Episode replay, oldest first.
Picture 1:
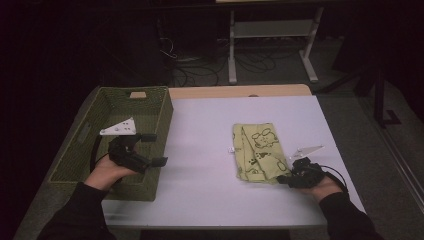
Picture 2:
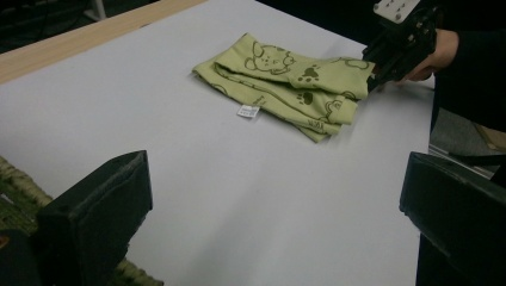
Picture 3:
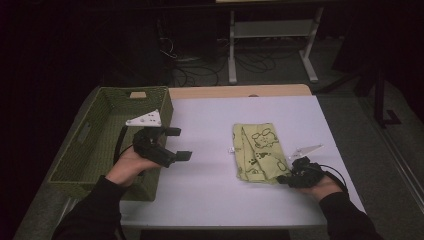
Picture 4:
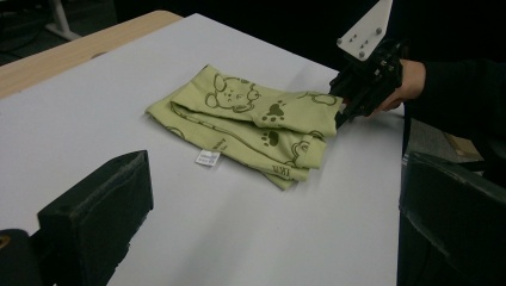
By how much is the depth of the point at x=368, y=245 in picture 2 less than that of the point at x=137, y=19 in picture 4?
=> 12.3 inches
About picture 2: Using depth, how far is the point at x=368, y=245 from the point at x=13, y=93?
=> 17.2 inches
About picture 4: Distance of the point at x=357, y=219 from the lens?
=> 12.0 inches
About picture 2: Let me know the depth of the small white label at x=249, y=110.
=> 13.7 inches
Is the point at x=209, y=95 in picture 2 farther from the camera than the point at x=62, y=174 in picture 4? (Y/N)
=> Y
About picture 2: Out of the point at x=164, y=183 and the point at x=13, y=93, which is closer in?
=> the point at x=164, y=183
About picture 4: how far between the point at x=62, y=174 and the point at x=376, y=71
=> 15.2 inches
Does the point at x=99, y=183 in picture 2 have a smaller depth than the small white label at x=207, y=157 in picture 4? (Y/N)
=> Y
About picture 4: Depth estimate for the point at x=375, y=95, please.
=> 13.6 inches
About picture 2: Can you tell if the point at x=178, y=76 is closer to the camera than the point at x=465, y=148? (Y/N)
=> Y
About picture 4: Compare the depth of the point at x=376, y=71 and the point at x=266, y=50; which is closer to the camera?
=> the point at x=376, y=71
